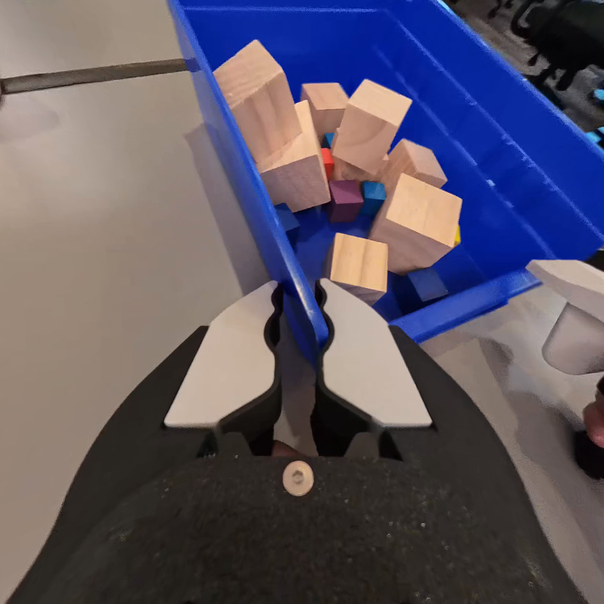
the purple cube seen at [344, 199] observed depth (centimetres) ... 21.0
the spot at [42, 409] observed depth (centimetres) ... 14.8
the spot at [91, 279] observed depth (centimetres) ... 18.1
